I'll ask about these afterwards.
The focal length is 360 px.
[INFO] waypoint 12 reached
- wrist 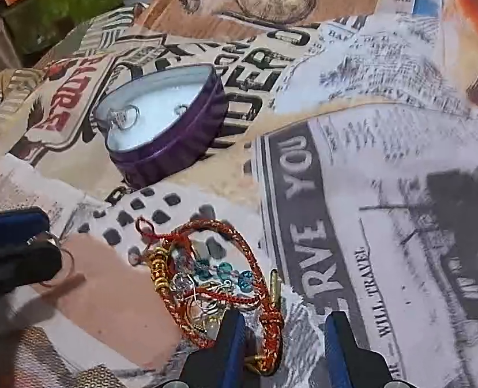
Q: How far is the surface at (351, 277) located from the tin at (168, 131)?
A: 5.6 inches.
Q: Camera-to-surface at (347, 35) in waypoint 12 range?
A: 12.9 inches.
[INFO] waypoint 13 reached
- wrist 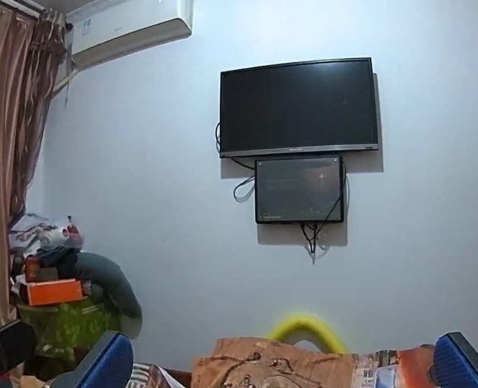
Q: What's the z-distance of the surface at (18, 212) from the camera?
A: 77.4 inches.
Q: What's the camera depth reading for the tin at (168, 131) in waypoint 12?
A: 8.6 inches.
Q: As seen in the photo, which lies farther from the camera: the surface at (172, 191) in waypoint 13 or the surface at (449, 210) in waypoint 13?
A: The surface at (172, 191) in waypoint 13.
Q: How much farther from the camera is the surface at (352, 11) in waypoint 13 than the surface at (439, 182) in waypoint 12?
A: 56.2 inches.
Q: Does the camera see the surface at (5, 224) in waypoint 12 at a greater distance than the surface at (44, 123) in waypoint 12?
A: No.
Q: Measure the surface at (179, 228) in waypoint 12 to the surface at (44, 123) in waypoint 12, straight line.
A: 9.6 inches.
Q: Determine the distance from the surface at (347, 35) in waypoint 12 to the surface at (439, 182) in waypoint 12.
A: 8.7 inches.
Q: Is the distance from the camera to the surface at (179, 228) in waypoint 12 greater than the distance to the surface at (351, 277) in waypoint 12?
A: Yes.
